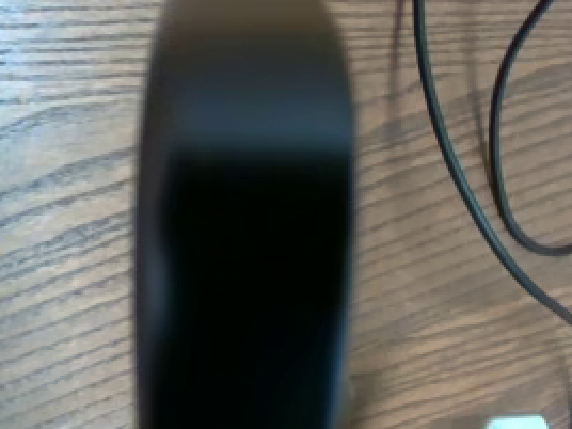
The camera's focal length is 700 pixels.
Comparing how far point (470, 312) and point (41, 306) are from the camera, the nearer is point (41, 306).
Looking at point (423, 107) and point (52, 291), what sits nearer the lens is point (52, 291).
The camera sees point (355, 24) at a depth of 29.0 cm.
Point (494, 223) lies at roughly 36.5 cm from the camera.
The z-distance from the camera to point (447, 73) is 32.6 cm.
